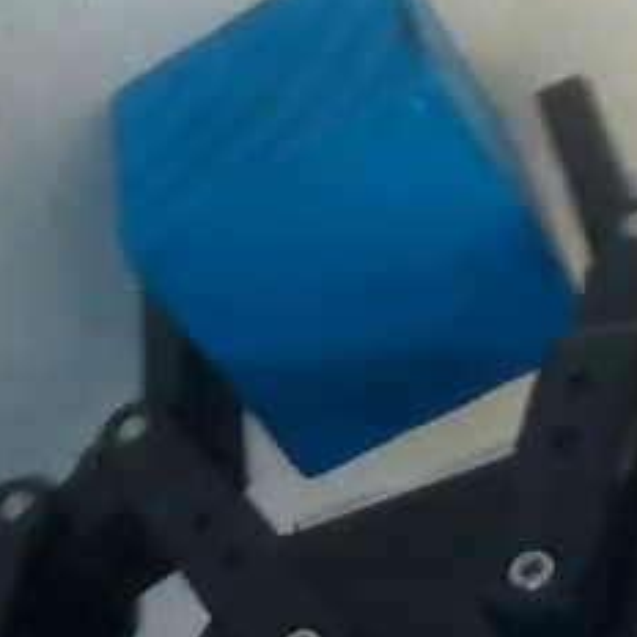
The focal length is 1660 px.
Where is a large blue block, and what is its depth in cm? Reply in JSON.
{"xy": [330, 218], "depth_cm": 22.2}
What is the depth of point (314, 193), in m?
0.219
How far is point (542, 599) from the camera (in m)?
0.140
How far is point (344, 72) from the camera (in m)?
0.223
